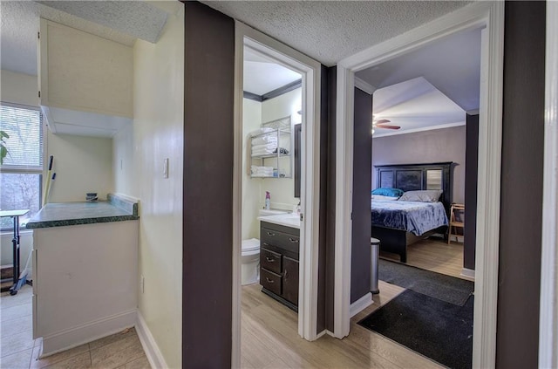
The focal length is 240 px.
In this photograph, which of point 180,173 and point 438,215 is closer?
point 180,173

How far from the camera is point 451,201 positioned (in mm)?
5395

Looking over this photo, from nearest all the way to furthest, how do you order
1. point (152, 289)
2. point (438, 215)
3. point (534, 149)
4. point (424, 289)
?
point (534, 149)
point (152, 289)
point (424, 289)
point (438, 215)

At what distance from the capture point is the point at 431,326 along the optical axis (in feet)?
6.98

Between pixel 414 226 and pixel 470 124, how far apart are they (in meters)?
1.67

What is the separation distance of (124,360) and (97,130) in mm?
2286

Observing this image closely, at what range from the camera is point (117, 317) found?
6.59 feet

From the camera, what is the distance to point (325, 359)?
1.73 meters

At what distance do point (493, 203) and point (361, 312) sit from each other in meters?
1.65

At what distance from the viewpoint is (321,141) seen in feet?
6.56

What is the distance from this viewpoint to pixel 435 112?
458 centimetres

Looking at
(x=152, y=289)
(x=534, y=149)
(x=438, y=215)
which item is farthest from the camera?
(x=438, y=215)

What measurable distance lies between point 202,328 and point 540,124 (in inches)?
75.8

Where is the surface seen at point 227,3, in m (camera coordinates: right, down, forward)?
(-0.27, -0.96, 1.29)

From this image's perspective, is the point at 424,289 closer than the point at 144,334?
No

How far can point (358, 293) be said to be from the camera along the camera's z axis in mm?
2426

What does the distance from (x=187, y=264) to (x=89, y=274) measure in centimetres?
120

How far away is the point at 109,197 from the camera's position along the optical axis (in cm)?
306

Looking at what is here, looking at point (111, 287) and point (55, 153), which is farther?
point (55, 153)

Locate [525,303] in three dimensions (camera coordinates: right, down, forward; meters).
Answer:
(1.13, 0.55, 1.13)

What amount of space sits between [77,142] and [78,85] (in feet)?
4.62

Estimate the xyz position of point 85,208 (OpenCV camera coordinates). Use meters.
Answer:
(-1.93, 0.23, 2.44)

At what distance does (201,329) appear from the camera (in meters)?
1.35
